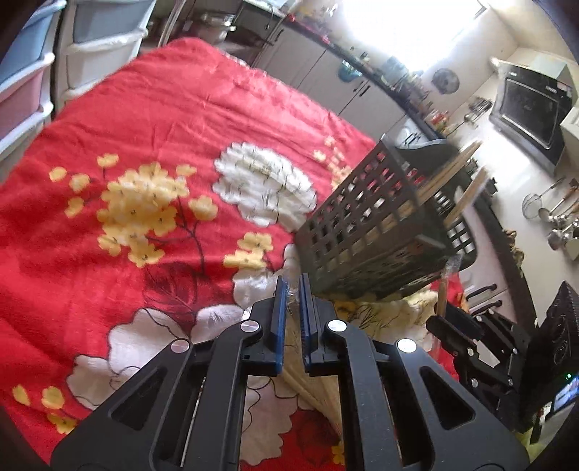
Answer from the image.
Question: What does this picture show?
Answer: A robot gripper is over a red flowered tablecloth next to a dark perforated holder and some thin wooden sticks, with a kitchen behind.

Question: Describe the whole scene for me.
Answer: A black robot gripper reaches over a table covered with a red floral cloth, with thin wooden sticks between its jaws and a dark perforated holder lying tilted beside it. Another black robot arm comes in from the right. A kitchen counter with cabinets and a microwave is in the background, and stacked plastic bins are at the upper left.

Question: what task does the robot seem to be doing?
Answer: handling thin wooden sticks by a dark holder

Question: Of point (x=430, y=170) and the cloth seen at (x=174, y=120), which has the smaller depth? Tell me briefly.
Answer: point (x=430, y=170)

